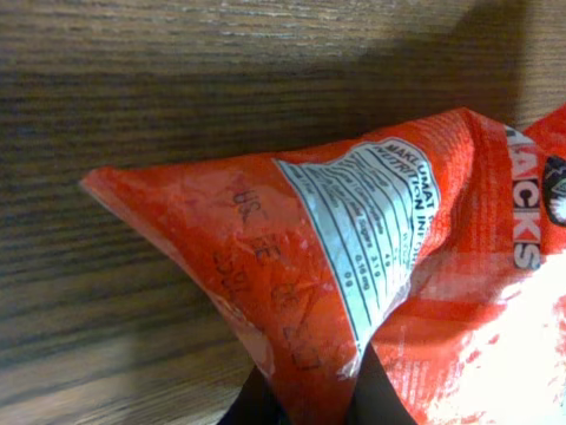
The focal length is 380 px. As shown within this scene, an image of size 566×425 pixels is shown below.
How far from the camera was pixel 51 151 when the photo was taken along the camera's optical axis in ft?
0.252

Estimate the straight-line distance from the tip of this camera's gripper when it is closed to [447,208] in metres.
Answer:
0.050

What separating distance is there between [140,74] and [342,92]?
49 millimetres

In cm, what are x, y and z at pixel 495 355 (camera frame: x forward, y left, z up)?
(10.1, -5.9, -4.0)

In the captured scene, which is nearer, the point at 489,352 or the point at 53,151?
the point at 53,151

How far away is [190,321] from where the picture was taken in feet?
0.327

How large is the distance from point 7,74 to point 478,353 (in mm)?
122

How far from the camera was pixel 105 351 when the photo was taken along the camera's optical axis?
93 millimetres

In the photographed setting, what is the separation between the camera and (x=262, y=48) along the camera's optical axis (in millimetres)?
88

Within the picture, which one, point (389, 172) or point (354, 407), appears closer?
point (354, 407)

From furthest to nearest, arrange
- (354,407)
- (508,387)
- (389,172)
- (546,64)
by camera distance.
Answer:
(546,64)
(508,387)
(389,172)
(354,407)

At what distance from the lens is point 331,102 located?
9.9cm

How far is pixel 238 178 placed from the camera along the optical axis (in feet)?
0.243

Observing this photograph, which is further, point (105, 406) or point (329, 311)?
point (105, 406)

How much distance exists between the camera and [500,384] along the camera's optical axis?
10.4 centimetres

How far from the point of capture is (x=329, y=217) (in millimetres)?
72

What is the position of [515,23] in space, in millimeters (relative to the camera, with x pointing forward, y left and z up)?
(118, -76, 62)

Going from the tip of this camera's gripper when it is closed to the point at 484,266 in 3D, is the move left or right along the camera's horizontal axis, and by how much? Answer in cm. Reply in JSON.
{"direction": "right", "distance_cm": 4.6}

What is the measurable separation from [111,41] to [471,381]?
0.388 feet

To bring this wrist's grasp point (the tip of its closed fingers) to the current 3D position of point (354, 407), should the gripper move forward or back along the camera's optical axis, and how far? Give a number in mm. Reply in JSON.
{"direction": "back", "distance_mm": 34}

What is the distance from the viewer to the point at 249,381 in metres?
0.069

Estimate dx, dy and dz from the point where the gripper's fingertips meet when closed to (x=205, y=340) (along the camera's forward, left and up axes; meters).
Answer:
(0.009, 0.028, 0.001)

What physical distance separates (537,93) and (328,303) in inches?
4.82

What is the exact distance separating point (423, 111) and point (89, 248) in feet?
0.315

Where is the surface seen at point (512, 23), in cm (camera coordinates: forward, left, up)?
(11.7, -7.5, 6.2)

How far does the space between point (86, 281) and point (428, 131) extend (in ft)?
0.291

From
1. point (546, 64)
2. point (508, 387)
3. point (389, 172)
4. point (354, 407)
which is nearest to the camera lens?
point (354, 407)
